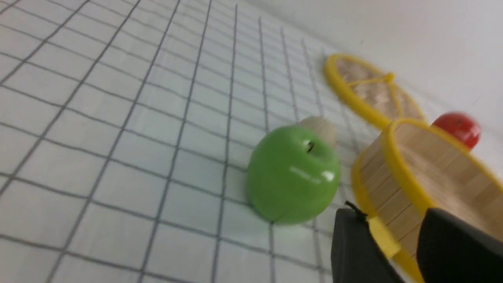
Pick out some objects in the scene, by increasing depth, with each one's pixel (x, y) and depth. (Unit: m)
- green apple: [293, 175], 0.273 m
- yellow-rimmed wooden bowl: [413, 167], 0.469 m
- red apple: [463, 127], 0.571 m
- yellow-rimmed wooden bowl: [372, 93], 0.598 m

